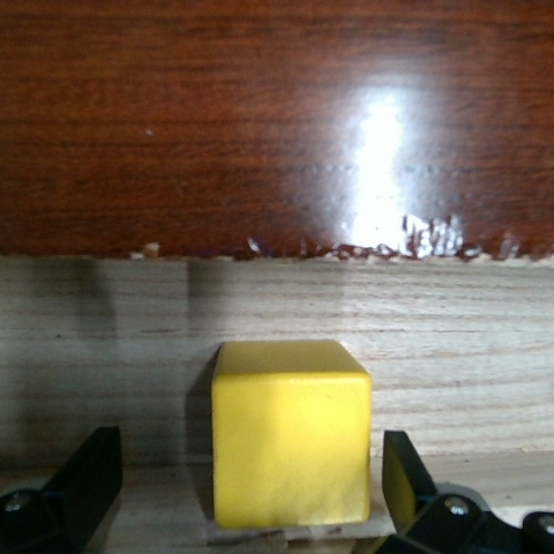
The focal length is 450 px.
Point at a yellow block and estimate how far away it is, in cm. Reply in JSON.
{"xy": [291, 398], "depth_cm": 13.7}
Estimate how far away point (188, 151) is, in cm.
9.1
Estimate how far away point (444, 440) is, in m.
0.193
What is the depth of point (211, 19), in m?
0.090
